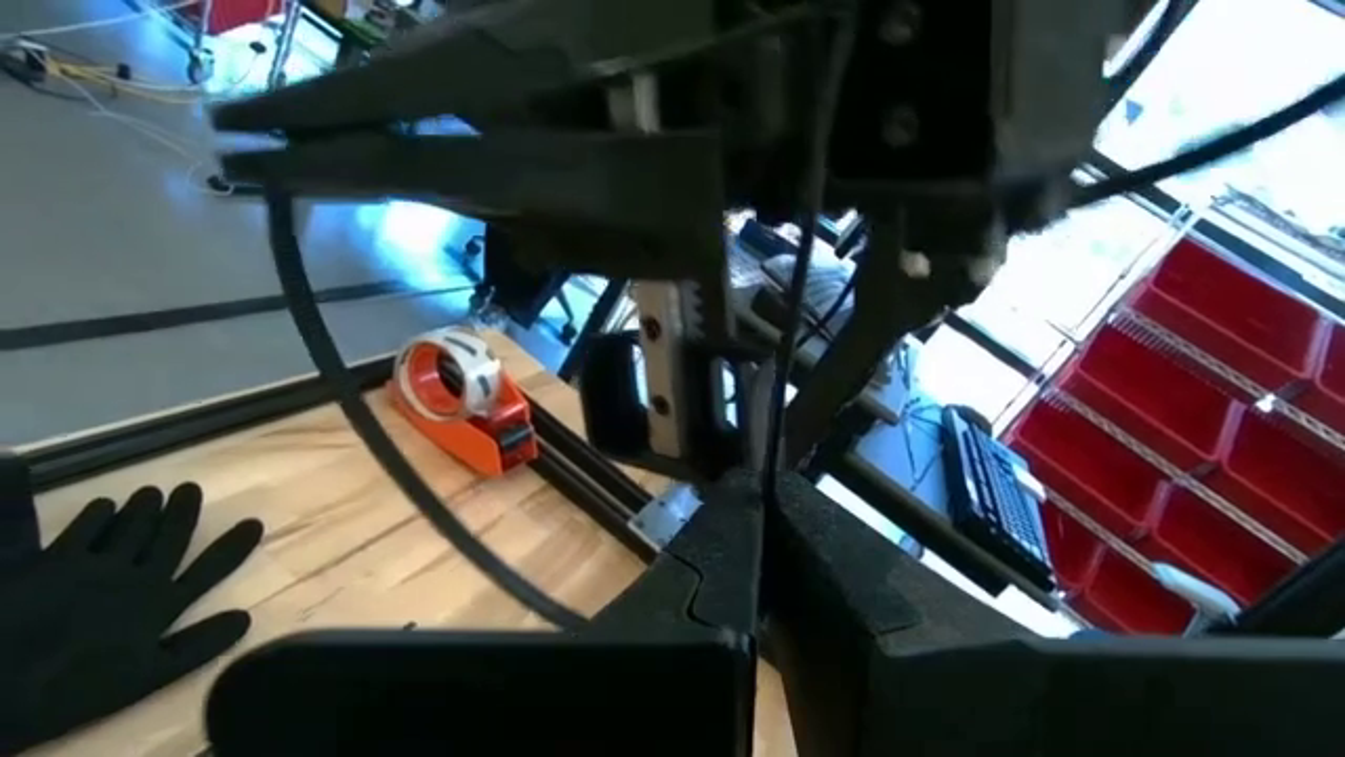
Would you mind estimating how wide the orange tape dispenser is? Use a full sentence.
The breadth of the orange tape dispenser is about 98 millimeters.
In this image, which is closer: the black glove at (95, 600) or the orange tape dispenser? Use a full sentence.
Between the orange tape dispenser and the black glove at (95, 600), the nearer to the camera turns out to be the black glove.
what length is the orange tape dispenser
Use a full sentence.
From one end to the other, the orange tape dispenser is roughly 170 millimeters.
